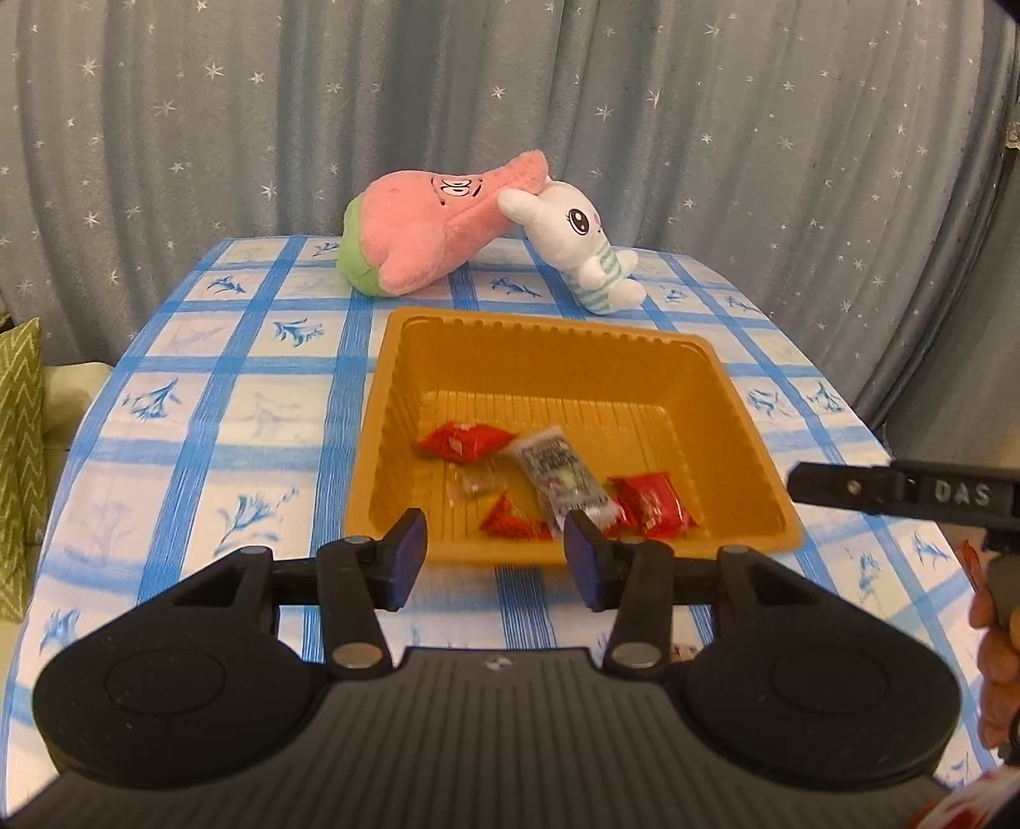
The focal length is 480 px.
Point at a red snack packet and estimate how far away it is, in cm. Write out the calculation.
Pixel: (454, 441)
Endpoints: (421, 440), (505, 445)
Apparent size = √((505 - 421)² + (445 - 440)²) = 84 px
True size ≈ 5.8 cm
Distance from the camera = focal length · true size / apparent size = 480 · 5.8 / 84 = 33.1 cm
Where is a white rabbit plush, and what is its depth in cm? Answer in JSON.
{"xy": [561, 222], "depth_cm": 44.6}
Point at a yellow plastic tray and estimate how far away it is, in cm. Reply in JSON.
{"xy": [639, 401], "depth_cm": 40.7}
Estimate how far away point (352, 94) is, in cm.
54.9
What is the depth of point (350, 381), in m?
0.392
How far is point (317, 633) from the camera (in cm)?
22.8
